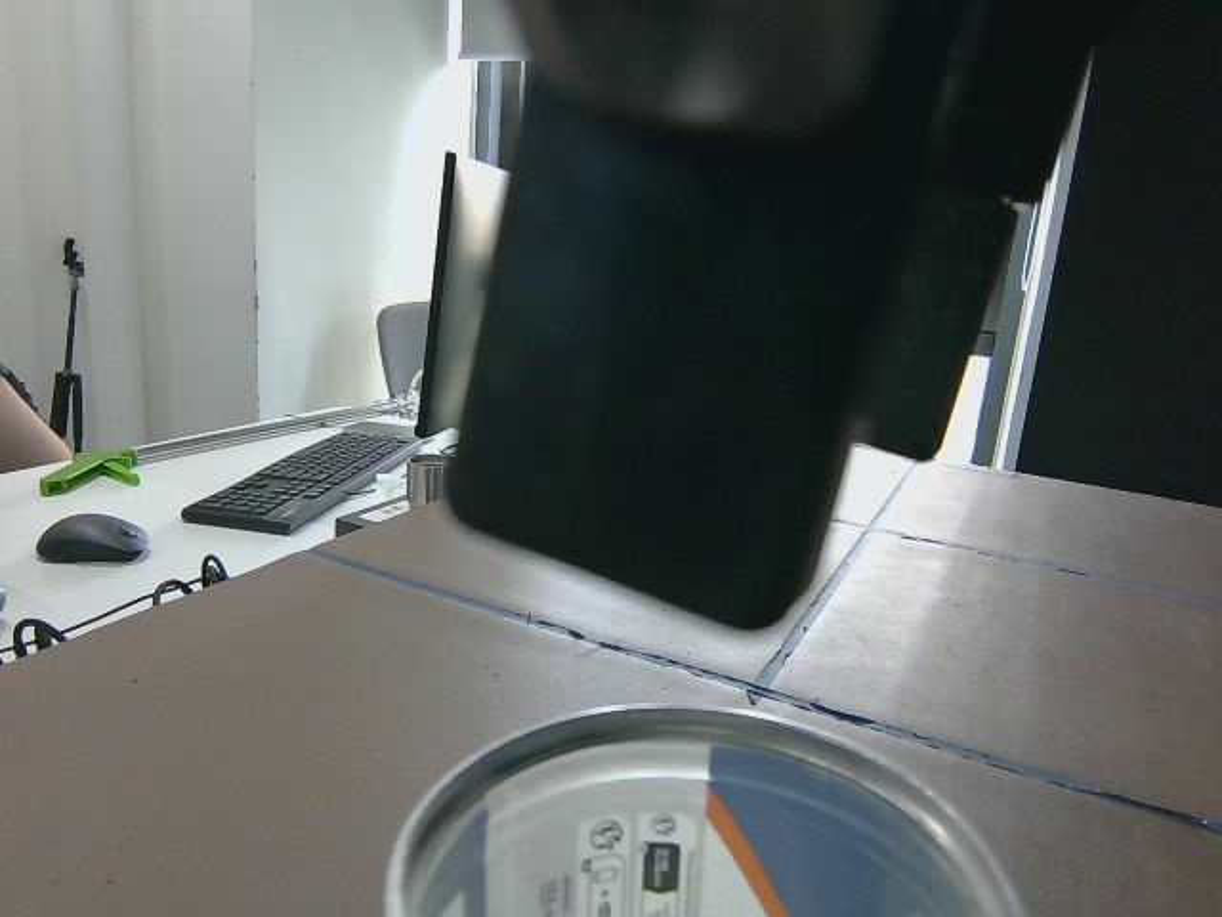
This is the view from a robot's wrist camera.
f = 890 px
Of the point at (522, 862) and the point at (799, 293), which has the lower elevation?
The point at (522, 862) is lower.
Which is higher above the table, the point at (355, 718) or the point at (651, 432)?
The point at (651, 432) is higher.
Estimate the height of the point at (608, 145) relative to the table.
It's 0.293m up.
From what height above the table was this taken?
It's 0.285m up.
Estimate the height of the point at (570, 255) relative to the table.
Its height is 0.282m.
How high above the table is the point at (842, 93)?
Its height is 0.299m.
